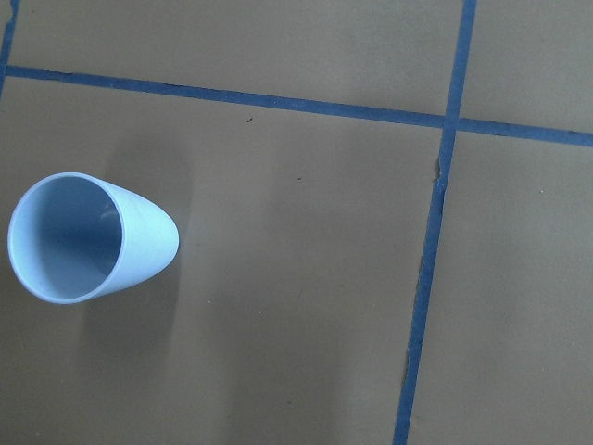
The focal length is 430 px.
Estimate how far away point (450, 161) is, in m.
0.329
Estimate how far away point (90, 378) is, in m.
0.358
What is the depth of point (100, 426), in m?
0.355
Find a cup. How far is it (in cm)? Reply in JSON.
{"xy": [87, 238], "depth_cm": 32.2}
